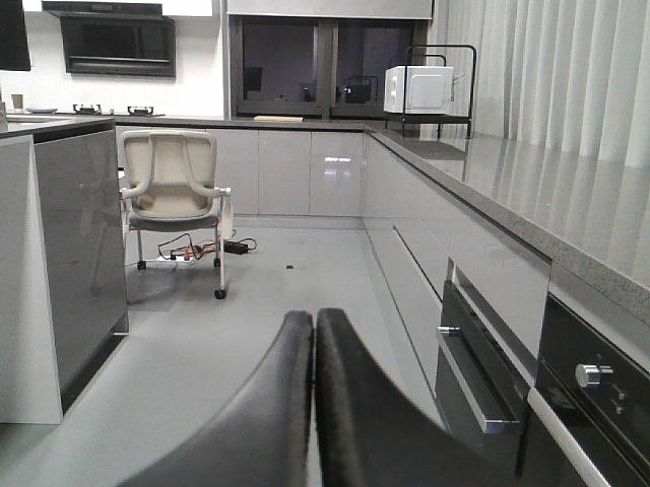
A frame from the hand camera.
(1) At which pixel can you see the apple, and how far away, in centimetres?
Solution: I don't see the apple anywhere in the frame.
